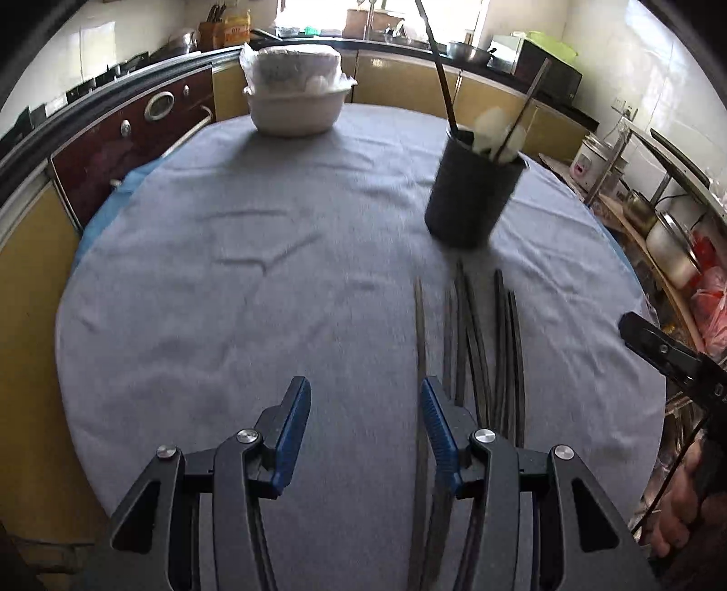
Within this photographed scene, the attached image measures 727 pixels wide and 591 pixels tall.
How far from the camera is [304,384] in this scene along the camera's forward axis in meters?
0.111

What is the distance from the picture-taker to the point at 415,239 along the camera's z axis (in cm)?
26.1

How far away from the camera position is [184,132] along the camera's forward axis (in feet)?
1.456

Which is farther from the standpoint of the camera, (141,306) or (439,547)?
(141,306)

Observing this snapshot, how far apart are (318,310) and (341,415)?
7.8 centimetres

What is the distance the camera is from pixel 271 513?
0.123 m

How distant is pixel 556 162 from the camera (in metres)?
0.987

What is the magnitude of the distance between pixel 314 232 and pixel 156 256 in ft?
0.523

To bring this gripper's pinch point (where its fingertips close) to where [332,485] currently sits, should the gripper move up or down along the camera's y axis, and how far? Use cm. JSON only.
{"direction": "down", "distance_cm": 6.5}

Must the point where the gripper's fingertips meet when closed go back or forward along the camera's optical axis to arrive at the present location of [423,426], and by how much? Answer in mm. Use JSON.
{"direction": "forward", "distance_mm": 34}

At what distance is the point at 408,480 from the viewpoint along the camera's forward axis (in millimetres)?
144

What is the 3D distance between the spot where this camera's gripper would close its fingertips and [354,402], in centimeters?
4.4

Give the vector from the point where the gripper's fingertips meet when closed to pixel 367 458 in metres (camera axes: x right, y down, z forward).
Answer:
(0.003, 0.051, 0.019)

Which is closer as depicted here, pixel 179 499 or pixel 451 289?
pixel 179 499

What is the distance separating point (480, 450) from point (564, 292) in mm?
271

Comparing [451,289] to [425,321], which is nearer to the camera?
[425,321]

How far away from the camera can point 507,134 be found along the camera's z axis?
0.202 metres

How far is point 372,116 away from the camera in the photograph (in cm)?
48.6

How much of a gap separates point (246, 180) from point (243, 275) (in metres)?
0.160

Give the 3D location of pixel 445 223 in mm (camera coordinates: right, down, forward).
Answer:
(79, -85, 252)

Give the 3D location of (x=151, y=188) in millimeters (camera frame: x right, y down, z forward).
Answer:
(-288, -169, 271)

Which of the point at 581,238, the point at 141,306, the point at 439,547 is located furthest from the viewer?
the point at 581,238

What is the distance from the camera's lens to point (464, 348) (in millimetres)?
198

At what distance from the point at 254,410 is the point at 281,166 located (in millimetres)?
299

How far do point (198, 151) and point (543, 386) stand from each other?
1.780 feet

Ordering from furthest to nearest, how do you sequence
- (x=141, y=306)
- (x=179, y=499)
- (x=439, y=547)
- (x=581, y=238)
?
1. (x=581, y=238)
2. (x=141, y=306)
3. (x=439, y=547)
4. (x=179, y=499)

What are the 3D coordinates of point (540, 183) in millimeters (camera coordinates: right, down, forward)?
(349, -253, 426)
